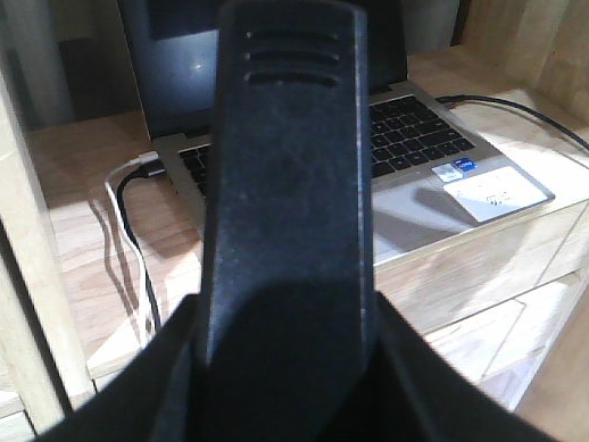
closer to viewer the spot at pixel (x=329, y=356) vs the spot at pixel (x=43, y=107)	the spot at pixel (x=329, y=356)
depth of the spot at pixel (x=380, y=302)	119 millimeters
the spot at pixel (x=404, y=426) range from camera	90 millimeters
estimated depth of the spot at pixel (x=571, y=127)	630 millimeters
